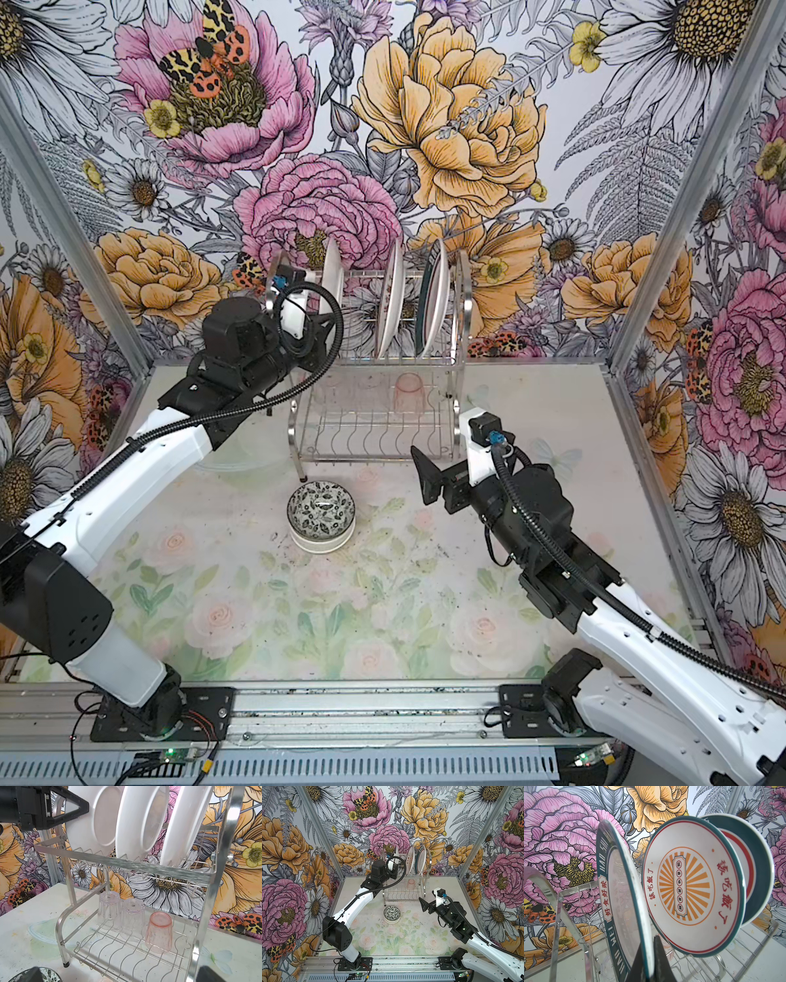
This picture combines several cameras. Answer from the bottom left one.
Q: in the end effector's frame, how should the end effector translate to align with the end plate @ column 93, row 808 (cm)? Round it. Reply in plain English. The horizontal and vertical correction to target the end plate @ column 93, row 808 is 4 cm left and 7 cm up.
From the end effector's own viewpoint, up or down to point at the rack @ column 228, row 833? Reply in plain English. For the jaws to point directly at the rack @ column 228, row 833, the camera frame direction is up.
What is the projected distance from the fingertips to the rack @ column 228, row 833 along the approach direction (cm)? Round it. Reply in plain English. For the fingertips to be even with the rack @ column 228, row 833, the arm must advance 13 cm.
